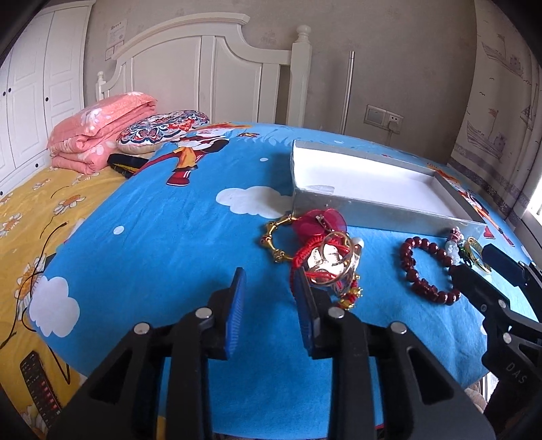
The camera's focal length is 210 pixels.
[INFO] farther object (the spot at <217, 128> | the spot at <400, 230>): the spot at <217, 128>
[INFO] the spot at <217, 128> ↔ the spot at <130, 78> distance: 111.1 cm
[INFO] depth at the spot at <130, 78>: 85.4 cm
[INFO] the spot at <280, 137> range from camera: 42.2 cm
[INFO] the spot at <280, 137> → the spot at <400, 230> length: 31.8 cm
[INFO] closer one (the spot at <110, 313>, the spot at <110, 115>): the spot at <110, 313>
